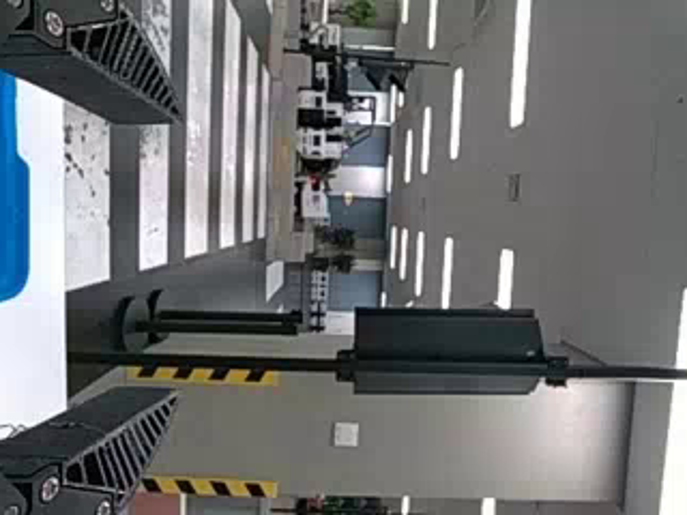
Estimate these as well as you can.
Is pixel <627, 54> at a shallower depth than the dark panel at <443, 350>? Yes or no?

no

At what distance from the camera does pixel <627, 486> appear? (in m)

~2.47 meters

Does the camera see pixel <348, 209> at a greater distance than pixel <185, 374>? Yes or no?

yes

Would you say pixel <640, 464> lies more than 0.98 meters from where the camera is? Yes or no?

yes

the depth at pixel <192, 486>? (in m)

~2.50 meters

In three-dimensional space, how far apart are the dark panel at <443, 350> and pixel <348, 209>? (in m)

~10.37 meters

